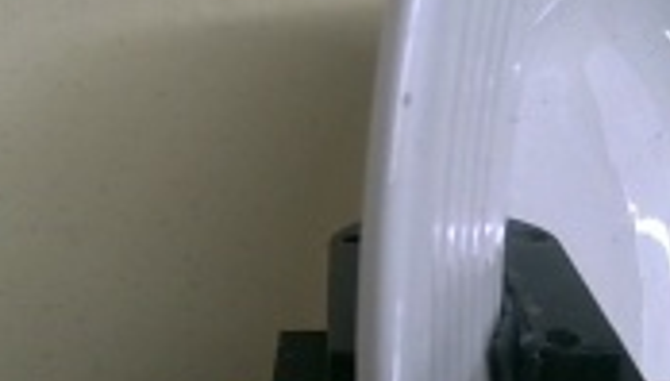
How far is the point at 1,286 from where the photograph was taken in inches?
3.77

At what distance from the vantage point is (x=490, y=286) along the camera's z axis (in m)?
0.082

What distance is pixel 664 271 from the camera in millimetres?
179

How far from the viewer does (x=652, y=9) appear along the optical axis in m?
0.169

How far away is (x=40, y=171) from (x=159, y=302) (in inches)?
0.88

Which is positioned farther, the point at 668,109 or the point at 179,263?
the point at 668,109

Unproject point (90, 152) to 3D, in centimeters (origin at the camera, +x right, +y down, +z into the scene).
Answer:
(-3.2, -0.5, 11.1)

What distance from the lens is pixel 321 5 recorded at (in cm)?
15.9

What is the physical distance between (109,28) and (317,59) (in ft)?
0.139

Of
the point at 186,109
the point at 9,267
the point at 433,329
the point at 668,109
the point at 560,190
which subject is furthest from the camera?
the point at 668,109

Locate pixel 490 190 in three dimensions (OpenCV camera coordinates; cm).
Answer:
(1.5, 0.0, 8.2)

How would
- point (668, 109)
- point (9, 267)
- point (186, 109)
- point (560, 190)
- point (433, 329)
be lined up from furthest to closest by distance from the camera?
point (668, 109) > point (560, 190) > point (186, 109) > point (9, 267) > point (433, 329)

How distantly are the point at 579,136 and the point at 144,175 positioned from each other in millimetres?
86

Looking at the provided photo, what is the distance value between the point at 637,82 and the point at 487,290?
107mm

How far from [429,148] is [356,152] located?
0.255 ft

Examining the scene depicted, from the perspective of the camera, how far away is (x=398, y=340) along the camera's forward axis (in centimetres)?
7.0

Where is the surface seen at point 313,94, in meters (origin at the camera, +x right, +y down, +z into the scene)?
(-0.004, -0.016, 0.148)

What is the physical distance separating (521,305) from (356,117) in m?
0.076

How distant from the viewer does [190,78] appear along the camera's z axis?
129mm

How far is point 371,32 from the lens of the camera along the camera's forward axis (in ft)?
0.550

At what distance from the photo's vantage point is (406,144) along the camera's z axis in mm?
72

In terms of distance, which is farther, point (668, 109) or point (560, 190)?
point (668, 109)
